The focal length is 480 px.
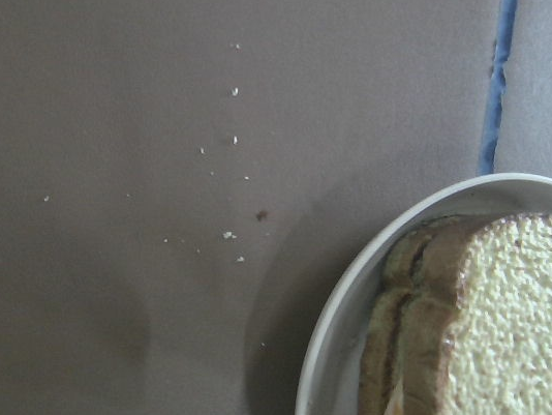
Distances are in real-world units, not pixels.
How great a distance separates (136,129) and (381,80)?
0.360 ft

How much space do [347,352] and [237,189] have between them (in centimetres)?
8.6

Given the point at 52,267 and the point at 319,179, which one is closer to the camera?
the point at 52,267

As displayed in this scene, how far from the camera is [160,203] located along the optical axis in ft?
0.600

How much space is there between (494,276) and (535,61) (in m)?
0.136

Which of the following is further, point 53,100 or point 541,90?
point 541,90

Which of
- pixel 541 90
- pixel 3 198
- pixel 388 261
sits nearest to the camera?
pixel 3 198

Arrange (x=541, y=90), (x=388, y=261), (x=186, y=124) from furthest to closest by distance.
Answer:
(x=541, y=90) → (x=388, y=261) → (x=186, y=124)

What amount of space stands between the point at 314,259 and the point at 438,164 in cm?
7.6

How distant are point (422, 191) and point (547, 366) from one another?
0.087 metres

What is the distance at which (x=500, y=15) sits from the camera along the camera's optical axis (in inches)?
9.45

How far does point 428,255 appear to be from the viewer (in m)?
0.183

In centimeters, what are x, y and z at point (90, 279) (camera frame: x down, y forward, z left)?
(2.7, 17.4, 6.8)

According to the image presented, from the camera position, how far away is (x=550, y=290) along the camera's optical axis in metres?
0.184

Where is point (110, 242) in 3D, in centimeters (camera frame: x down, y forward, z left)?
(1.3, 17.7, 6.2)

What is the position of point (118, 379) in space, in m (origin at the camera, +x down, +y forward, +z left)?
(0.065, 0.179, 0.059)

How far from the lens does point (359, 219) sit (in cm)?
21.4

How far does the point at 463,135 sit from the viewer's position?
9.19 inches

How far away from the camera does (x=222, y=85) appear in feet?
0.626

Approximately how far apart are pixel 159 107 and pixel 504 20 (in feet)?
0.578

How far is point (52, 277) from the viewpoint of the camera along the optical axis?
17.0 centimetres

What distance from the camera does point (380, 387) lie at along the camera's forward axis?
192 mm

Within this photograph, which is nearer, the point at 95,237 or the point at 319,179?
the point at 95,237
